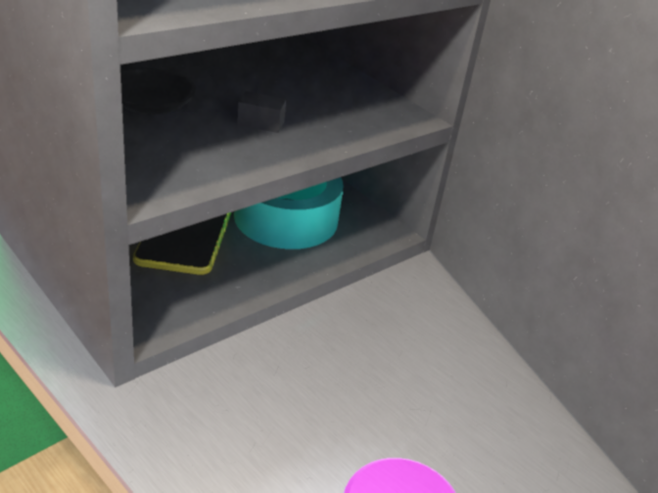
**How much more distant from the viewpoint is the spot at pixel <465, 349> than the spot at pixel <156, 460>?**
135 millimetres

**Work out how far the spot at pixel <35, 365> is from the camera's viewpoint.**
627 millimetres

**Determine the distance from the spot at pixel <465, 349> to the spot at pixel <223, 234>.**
269 millimetres

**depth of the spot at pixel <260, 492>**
553 millimetres

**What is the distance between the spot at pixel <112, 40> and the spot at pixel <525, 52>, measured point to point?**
343 millimetres

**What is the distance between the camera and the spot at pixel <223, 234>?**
773 millimetres

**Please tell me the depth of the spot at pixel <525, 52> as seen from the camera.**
627 millimetres

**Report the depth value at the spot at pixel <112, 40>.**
453 millimetres

